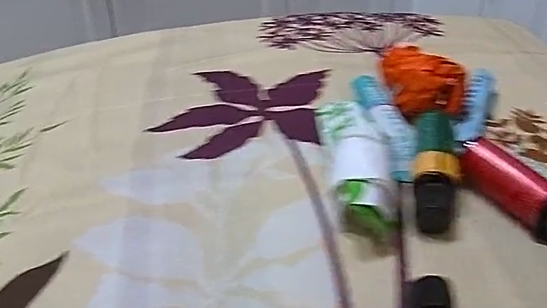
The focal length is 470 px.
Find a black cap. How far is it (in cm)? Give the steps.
Location: (425, 297)
Endpoints: (403, 298), (450, 294)
Apparent size = sqrt((450 - 403)^2 + (298 - 294)^2) = 47 px
Actual size ≈ 1.7 cm
Depth = focal length * actual size / apparent size = 470 * 1.7 / 47 = 17.0 cm
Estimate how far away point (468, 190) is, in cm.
22.3
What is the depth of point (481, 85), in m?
0.277
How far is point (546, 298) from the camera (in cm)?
17.2
